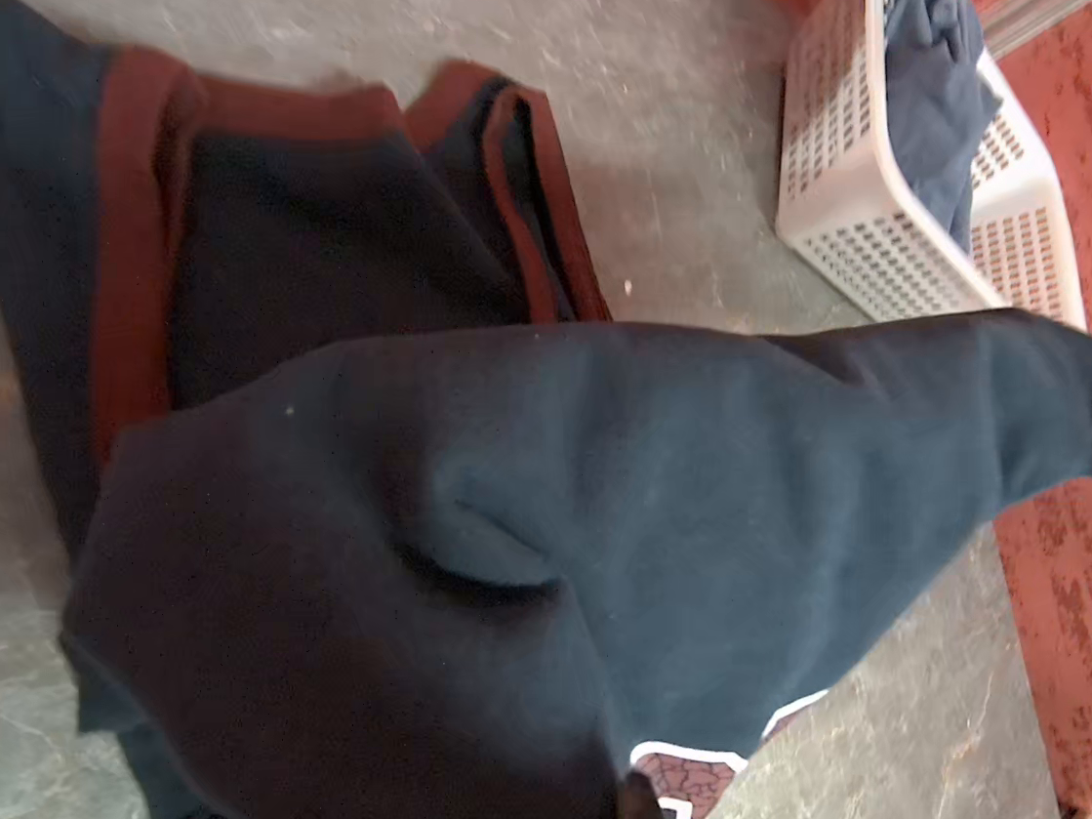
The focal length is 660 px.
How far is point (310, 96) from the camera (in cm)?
27.6
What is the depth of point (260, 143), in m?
0.253
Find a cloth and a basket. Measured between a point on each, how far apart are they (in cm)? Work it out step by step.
Cloth: at (943, 106), depth ≈ 43.2 cm
Basket: at (858, 225), depth ≈ 44.6 cm
Difference across the image ≈ 8.5 cm
Depth difference = 44.6 − 43.2 = 1.4 cm
Distance = √(difference across the image² + depth difference²) = √(8.5² + 1.4²) = 8.6 cm
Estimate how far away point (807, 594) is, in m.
0.138
